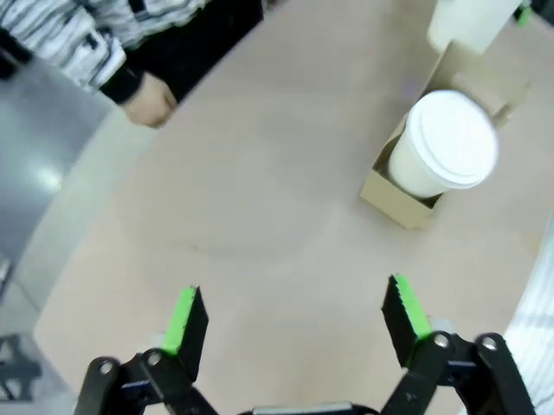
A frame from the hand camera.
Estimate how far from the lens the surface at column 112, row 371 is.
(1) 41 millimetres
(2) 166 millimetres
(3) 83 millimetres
(3)
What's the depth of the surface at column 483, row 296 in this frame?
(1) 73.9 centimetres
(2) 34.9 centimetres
(2)
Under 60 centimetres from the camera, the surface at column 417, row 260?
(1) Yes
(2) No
(1)
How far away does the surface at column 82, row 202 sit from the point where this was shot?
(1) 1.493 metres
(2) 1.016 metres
(1)
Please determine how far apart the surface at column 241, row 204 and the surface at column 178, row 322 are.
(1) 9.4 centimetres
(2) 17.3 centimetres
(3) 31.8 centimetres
(3)
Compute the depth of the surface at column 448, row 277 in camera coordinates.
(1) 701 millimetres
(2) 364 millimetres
(2)
